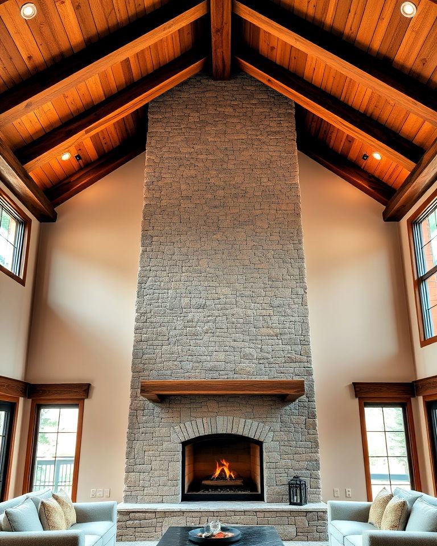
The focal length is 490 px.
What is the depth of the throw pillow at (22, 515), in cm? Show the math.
Edge pixels: (1, 521), (40, 521)
Actual size ~ 32.4 cm
Apparent size = 40 - 1 = 39 px
Distance = focal length * actual size / apparent size = 490 * 32.4 / 39 = 407.1 cm
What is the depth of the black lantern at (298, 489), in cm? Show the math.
Edge pixels: (296, 475), (297, 505)
Actual size ~ 37.4 cm
Apparent size = sqrt((297 - 296)**2 + (505 - 475)**2) = 30 px
Distance = focal length * actual size / apparent size = 490 * 37.4 / 30 = 610.9 cm
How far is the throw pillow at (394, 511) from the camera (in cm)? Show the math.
Edge pixels: (395, 496), (395, 530)
Actual size ~ 30.0 cm
Apparent size = 530 - 496 = 34 px
Distance = focal length * actual size / apparent size = 490 * 30.0 / 34 = 432.4 cm
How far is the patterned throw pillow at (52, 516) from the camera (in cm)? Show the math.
Edge pixels: (52, 497), (52, 530)
Actual size ~ 29.8 cm
Apparent size = 530 - 497 = 33 px
Distance = focal length * actual size / apparent size = 490 * 29.8 / 33 = 442.5 cm
